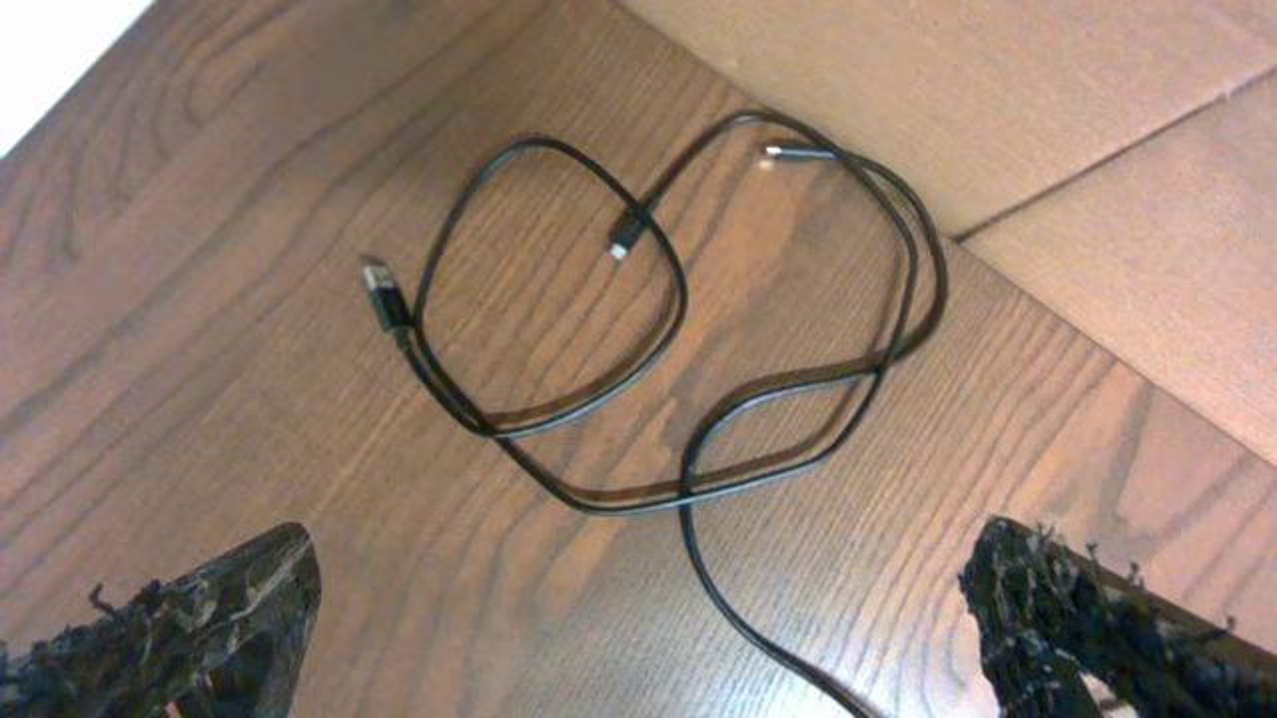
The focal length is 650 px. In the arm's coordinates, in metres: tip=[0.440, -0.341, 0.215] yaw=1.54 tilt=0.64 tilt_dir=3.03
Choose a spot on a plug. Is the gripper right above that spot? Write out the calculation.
Plug: at (384, 296)
Spot straight below the gripper: (607, 523)
Error right in the picture ~ -0.109 m
Error up in the picture ~ 0.108 m
Picture right, in the arm's axes = (cos(yaw), sin(yaw)) = (cos(1.54), sin(1.54)) = (0.031, 1.000)
Picture up, in the arm's axes = (-sin(yaw), cos(yaw)) = (-1.000, 0.031)
Move = error right * picture right + error up * picture up = -0.109 * (0.031, 1.000) + 0.108 * (-1.000, 0.031) = (-0.111, -0.106) m
Goal = tip + move = (0.440, -0.341) + (-0.111, -0.106) = (0.329, -0.447) m
Distance to move = sqrt((-0.111)**2 + (-0.106)**2) = 0.153 m
Lined up (within 0.02 m)? 0.153 >= 0.02, so no
